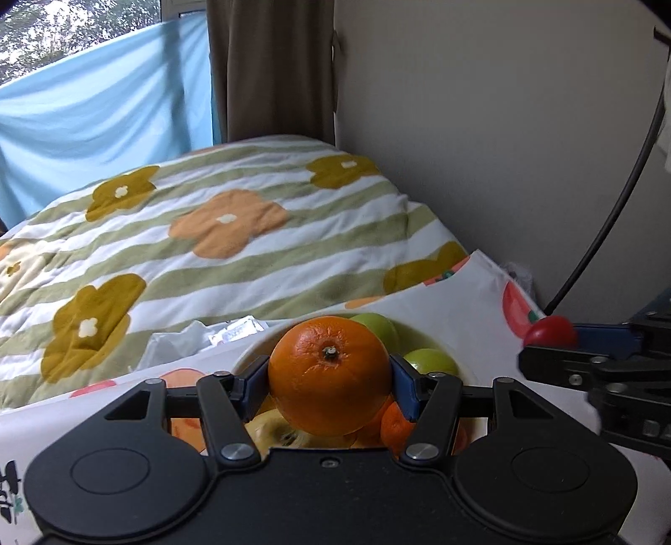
Q: distance the surface at column 281, row 174 and the surface at column 455, row 366
A: 83.5 centimetres.
Q: The surface at column 344, row 226 and the surface at column 181, row 138: distance?
A: 102.7 centimetres.
Q: For this image, determine the depth of the surface at column 89, row 267.
A: 60.6 centimetres.
Q: Is the surface at column 455, row 366 more than 30 centimetres from where the picture was taken? Write 1 for yes and 0 for no.
A: 0
Q: Tell me how far into the scene the surface at column 470, row 203 sits, measured from the camera.
A: 83.0 centimetres.
Q: Work out how far the surface at column 281, row 174 is from the camera's viewpoint.
A: 89.9 centimetres.
Q: Given the surface at column 181, row 138 and the surface at column 344, row 226, return the one closer to the camera.
A: The surface at column 344, row 226.
Q: How far is the surface at column 227, row 169 from me, looking through this camera?
A: 89.9 centimetres.
